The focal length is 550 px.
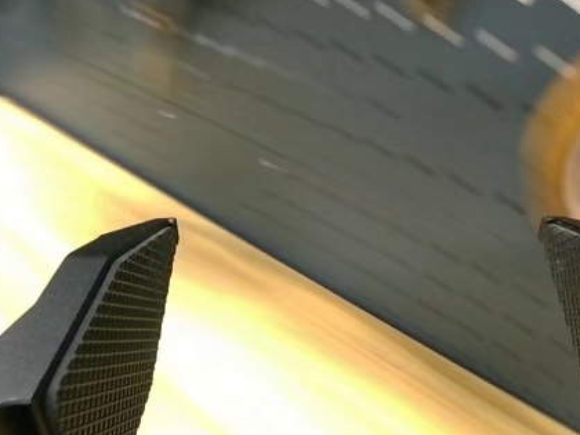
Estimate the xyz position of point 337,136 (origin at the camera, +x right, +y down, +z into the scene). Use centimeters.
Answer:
(2.5, -4.3, 28.4)

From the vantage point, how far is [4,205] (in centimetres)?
44.4

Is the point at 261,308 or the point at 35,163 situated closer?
the point at 261,308

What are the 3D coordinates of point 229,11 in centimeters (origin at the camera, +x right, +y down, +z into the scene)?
(-3.1, -10.8, 27.9)

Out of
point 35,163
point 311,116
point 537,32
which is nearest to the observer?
point 537,32

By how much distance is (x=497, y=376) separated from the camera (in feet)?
1.028

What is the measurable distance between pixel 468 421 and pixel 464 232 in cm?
11.6

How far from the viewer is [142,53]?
349mm

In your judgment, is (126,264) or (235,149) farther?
(235,149)

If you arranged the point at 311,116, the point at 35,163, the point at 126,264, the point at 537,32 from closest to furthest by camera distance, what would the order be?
the point at 126,264 < the point at 537,32 < the point at 311,116 < the point at 35,163

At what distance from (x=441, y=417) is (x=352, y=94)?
0.618ft

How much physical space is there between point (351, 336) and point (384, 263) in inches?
2.35

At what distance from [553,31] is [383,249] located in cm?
15.9

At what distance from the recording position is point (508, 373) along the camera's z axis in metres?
0.305

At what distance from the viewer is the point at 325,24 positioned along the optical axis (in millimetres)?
246

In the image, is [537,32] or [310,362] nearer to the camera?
[537,32]

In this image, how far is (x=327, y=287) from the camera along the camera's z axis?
37.4cm

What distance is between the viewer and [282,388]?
32.6 centimetres

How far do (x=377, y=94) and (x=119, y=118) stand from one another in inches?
9.75

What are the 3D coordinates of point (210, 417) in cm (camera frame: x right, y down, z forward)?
(-4.4, 11.3, 31.3)

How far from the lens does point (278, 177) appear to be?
337mm

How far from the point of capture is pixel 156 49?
33.7cm

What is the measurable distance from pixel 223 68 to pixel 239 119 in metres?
0.033
